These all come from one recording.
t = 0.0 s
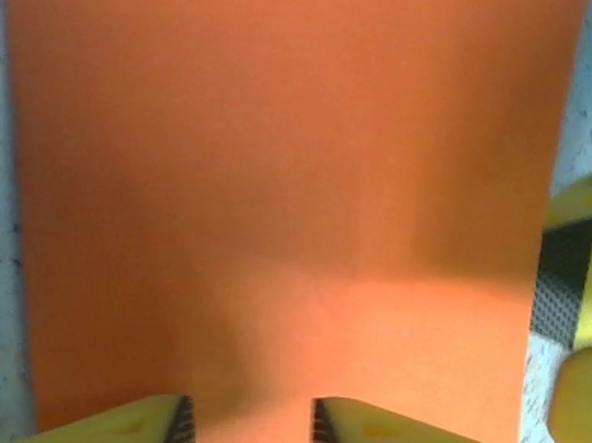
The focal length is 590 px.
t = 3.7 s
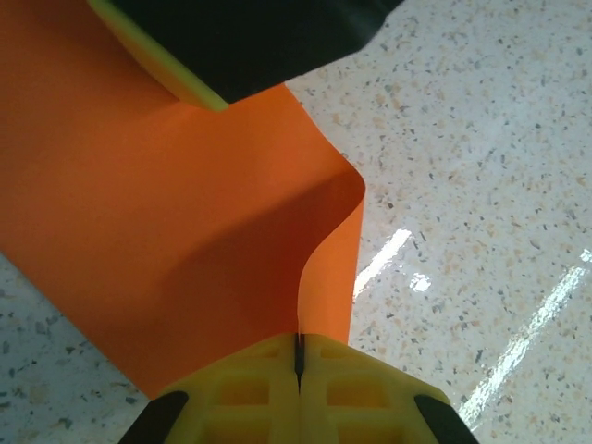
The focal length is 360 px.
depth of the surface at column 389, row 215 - 13 cm
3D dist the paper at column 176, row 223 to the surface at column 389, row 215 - 8 cm
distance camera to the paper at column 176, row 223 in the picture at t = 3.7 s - 11 cm
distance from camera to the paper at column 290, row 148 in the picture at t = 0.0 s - 10 cm
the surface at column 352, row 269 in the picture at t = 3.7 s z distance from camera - 13 cm
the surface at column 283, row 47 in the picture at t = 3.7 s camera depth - 7 cm
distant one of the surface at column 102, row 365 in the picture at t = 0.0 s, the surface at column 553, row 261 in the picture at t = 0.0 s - The surface at column 553, row 261 in the picture at t = 0.0 s
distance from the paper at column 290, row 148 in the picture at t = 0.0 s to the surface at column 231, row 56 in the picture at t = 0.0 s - 2 cm
